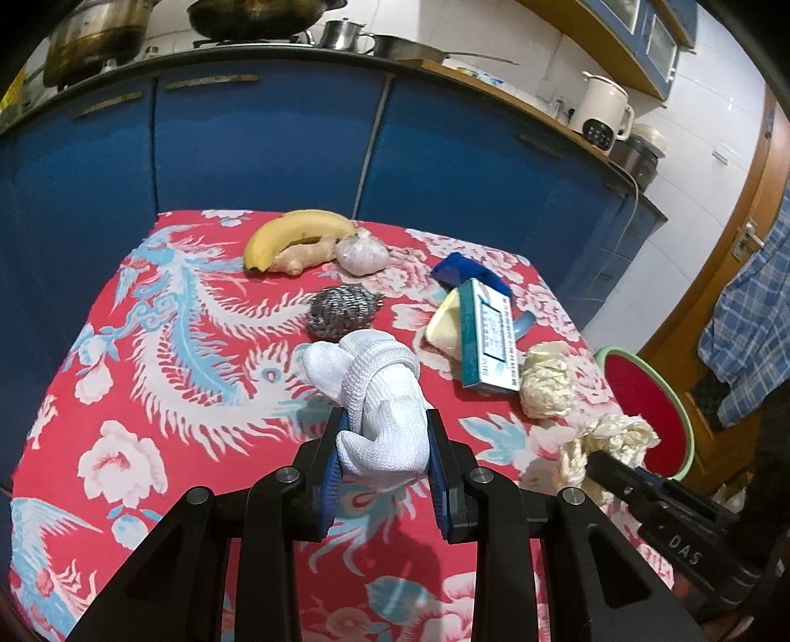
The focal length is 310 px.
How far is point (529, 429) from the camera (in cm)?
22.5
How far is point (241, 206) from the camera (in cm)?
45.7
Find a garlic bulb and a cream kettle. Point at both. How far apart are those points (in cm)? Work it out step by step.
Garlic bulb: at (360, 253), depth: about 29.1 cm
Cream kettle: at (602, 119), depth: about 57.5 cm
Difference in the image plane: about 90.1 cm
Depth difference = 57.5 - 29.1 = 28.4 cm
Distance = sqrt(difference in the image plane^2 + depth difference^2) = sqrt(90.1^2 + 28.4^2) = 94.5 cm
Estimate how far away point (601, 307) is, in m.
1.204
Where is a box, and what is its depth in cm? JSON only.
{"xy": [489, 364], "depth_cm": 21.9}
